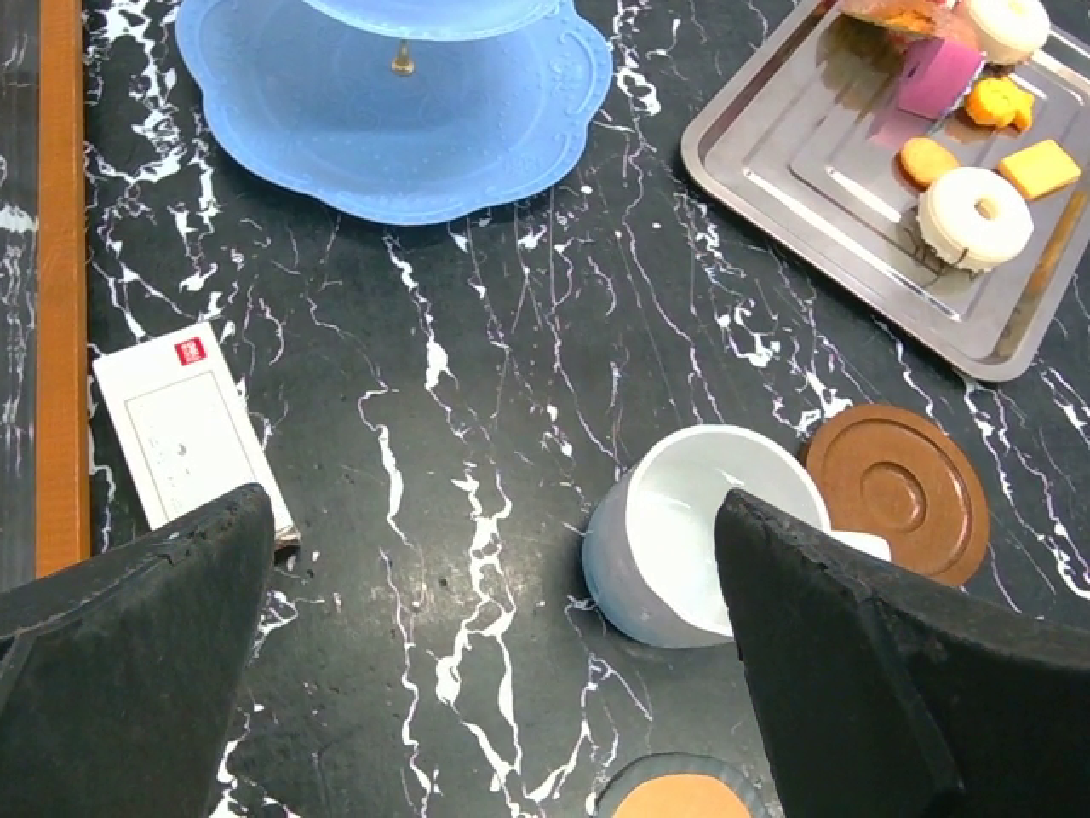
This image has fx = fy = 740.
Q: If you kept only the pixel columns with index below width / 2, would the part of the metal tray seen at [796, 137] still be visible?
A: no
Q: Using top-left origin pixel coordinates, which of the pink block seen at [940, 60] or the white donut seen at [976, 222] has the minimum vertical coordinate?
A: the pink block
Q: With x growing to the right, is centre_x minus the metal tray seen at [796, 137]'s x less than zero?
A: yes
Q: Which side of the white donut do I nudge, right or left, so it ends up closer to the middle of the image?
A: right
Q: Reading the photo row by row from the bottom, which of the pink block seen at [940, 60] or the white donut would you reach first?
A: the white donut
